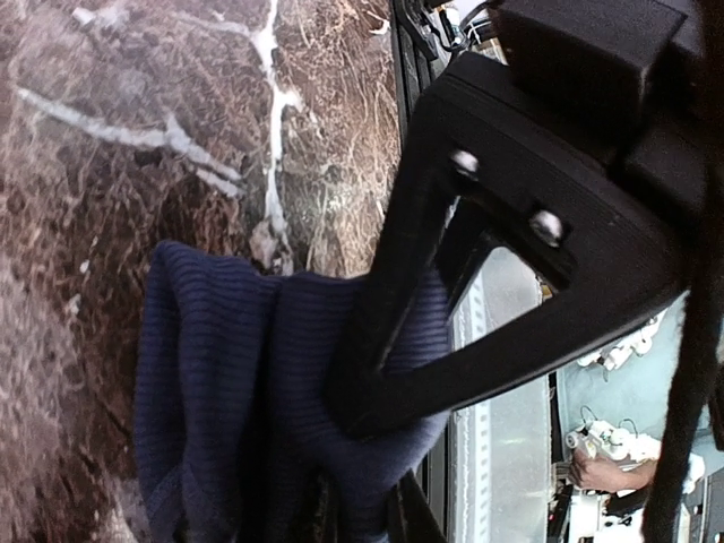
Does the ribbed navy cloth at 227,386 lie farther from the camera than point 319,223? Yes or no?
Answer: no
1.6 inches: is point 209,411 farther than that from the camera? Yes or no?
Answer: yes
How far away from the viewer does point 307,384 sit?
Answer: 0.083 metres
